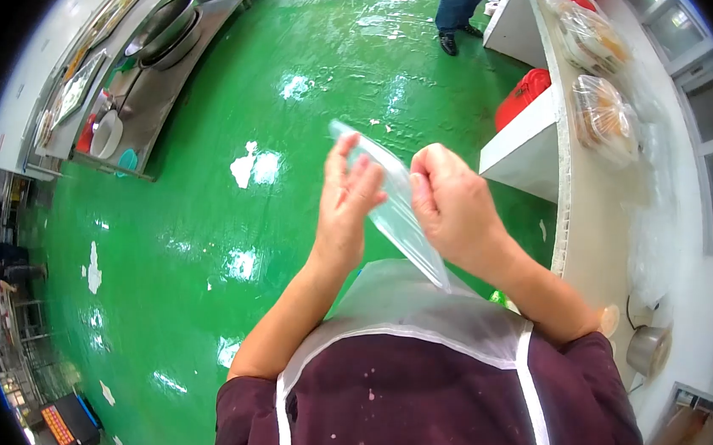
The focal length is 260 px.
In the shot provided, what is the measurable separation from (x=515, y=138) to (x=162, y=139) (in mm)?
2133

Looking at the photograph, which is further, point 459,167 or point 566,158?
point 566,158

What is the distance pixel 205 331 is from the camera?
1.351m

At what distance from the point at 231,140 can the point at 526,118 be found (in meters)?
1.600

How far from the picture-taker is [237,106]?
4.952 ft

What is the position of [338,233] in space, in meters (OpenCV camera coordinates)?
(-0.015, 0.009, 0.214)

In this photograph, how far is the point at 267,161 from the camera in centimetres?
143.4

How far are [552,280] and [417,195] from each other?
6.29 inches

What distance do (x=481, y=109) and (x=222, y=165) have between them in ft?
5.772

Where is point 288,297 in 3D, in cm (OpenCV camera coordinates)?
(-6.8, 7.4, 24.7)

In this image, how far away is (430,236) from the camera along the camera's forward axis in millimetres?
199

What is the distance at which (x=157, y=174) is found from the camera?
1.479 metres

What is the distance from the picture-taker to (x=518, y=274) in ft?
0.613

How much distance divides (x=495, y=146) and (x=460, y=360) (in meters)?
1.233

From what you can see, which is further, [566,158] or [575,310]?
[566,158]

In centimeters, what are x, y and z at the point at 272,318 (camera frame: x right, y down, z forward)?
(-9.2, 10.2, 25.7)

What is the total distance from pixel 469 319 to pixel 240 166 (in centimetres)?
153.3

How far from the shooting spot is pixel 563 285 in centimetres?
19.3

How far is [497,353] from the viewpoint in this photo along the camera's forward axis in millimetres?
167

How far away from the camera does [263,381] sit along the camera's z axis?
0.784 ft
